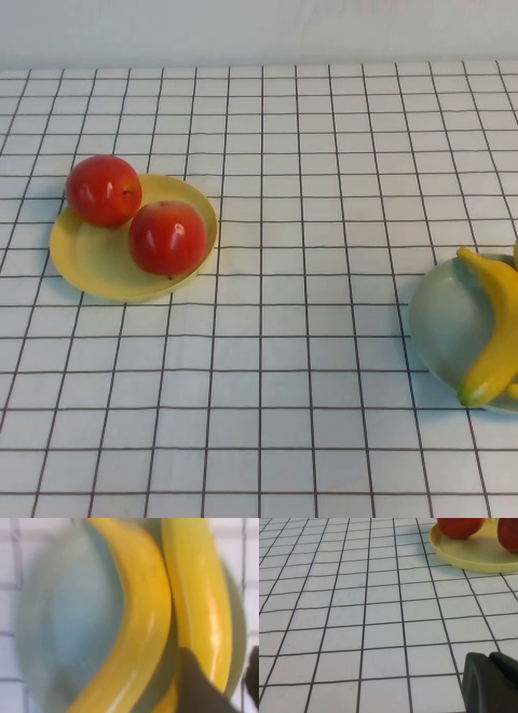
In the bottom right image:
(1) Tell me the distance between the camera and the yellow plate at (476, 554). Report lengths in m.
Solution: 0.406
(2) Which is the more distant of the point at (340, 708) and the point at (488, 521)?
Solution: point at (488, 521)
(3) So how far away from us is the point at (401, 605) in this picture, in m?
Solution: 0.336
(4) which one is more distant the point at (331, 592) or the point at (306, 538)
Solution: point at (306, 538)
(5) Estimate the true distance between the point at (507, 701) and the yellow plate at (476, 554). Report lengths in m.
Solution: 0.366
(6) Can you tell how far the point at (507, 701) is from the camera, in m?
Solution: 0.076
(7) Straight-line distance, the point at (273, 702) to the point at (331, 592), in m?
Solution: 0.175
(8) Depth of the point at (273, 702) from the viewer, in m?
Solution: 0.249
